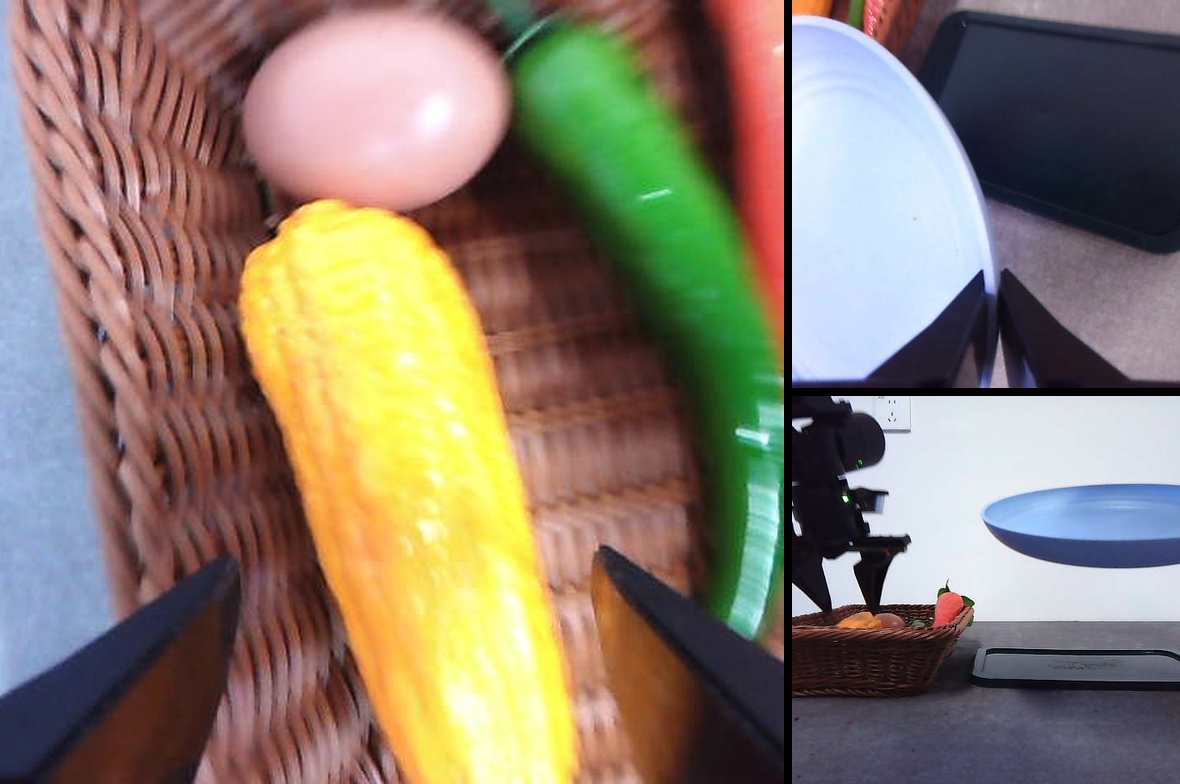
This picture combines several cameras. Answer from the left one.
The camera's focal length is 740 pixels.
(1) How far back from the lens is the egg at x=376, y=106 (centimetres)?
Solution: About 16.0 centimetres.
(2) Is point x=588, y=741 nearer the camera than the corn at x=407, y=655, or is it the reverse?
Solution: The corn at x=407, y=655.
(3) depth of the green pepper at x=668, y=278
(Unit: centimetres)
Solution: About 16.5 centimetres.
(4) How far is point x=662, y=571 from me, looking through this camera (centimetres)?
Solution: About 18.0 centimetres.
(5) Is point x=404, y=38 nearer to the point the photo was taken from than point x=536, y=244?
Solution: Yes.
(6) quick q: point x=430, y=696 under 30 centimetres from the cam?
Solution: Yes.
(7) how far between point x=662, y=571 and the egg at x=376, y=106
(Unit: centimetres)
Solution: About 12.8 centimetres.
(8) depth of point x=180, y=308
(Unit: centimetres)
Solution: About 15.5 centimetres.
